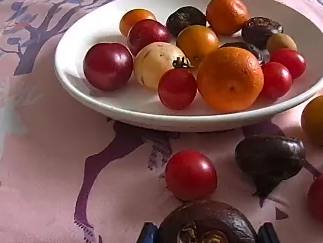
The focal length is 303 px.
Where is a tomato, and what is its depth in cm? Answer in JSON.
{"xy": [189, 175], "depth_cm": 16.7}
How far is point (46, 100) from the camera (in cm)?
24.5
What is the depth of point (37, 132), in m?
0.218
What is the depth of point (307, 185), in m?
0.190
